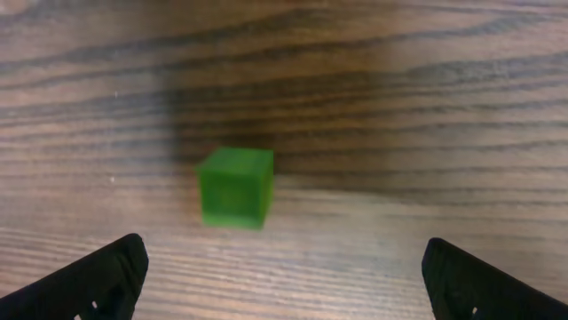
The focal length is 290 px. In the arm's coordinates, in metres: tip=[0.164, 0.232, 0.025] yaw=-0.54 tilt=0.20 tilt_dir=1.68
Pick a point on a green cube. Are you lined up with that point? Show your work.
Green cube: at (236, 186)
Spot straight below the gripper: (295, 197)
Gap right in the picture ≈ -0.021 m
Gap up in the picture ≈ 0.015 m
Picture right, in the arm's axes = (cos(yaw), sin(yaw)) = (cos(-0.54), sin(-0.54)) = (0.858, -0.514)
Picture up, in the arm's axes = (-sin(yaw), cos(yaw)) = (0.514, 0.858)
Move = gap right · picture right + gap up · picture up = -0.021 · (0.858, -0.514) + 0.015 · (0.514, 0.858) = (-0.010, 0.024) m
Goal = tip + move = (0.164, 0.232) + (-0.010, 0.024) = (0.154, 0.256) m
Distance to move = √((-0.010)² + 0.024²) = 0.026 m
Lined up (within 0.02 m)? 0.026 ≥ 0.02, so no
